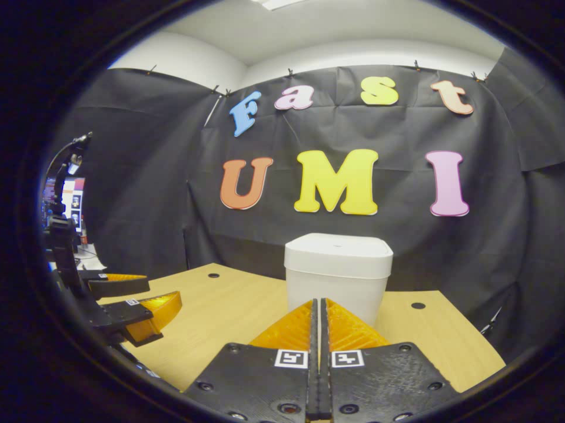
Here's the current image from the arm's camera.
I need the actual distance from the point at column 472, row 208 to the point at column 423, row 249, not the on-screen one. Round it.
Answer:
I'd say 28 centimeters.
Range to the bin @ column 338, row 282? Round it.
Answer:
I'd estimate 29 centimeters.
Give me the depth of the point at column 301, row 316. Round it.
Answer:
Somewhere near 11 centimeters.
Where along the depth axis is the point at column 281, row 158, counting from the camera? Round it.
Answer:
Its depth is about 86 centimeters.
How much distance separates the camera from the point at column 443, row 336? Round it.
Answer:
24 centimeters from the camera.
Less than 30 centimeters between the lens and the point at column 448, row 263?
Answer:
nope
